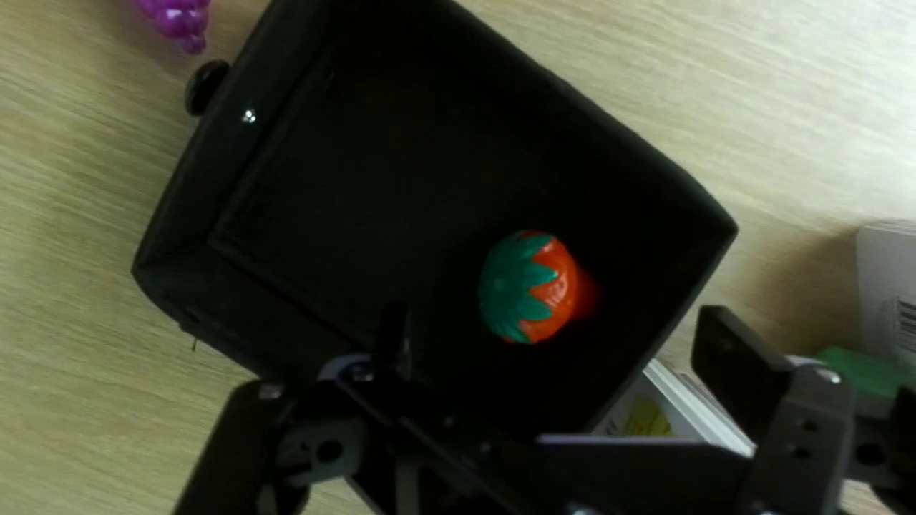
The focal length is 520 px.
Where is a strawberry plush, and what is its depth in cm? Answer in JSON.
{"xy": [529, 290], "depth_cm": 20.0}
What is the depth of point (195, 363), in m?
0.260
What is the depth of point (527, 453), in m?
0.084
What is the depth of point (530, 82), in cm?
18.1
